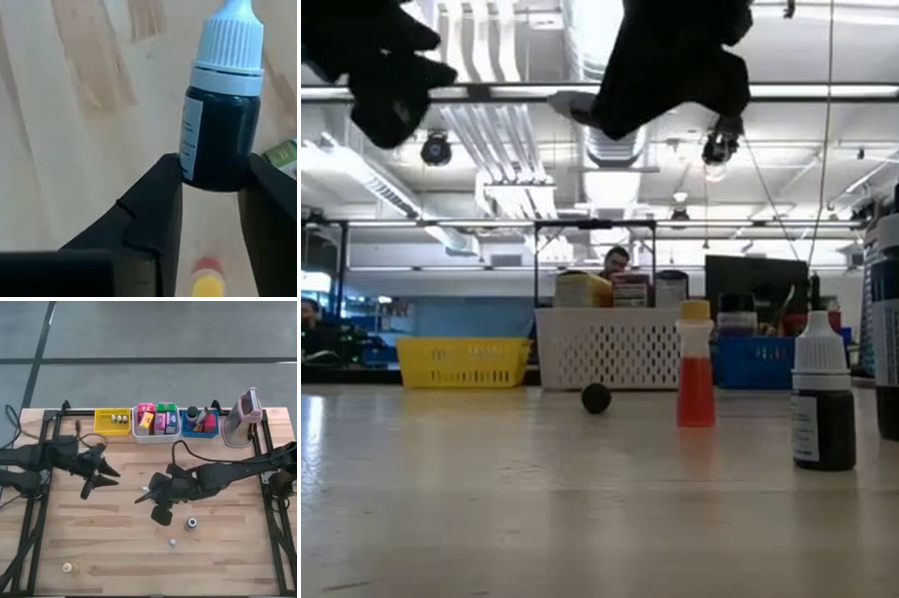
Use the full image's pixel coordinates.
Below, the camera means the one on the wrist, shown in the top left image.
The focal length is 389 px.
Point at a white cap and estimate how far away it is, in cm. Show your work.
Pixel: (227, 25)
Endpoints: (203, 25), (262, 31)
Size in the image = sqrt((262 - 203)^2 + (31 - 25)^2) = 59 px
Actual size: about 1.4 cm
Depth = focal length * actual size / size in the image = 389 * 1.4 / 59 = 9.2 cm
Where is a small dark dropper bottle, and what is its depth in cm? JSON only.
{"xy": [218, 123], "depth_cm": 8.8}
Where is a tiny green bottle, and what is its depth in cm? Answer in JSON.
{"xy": [295, 149], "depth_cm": 25.5}
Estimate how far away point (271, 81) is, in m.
0.286
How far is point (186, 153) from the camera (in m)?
0.092
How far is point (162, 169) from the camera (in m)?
0.093
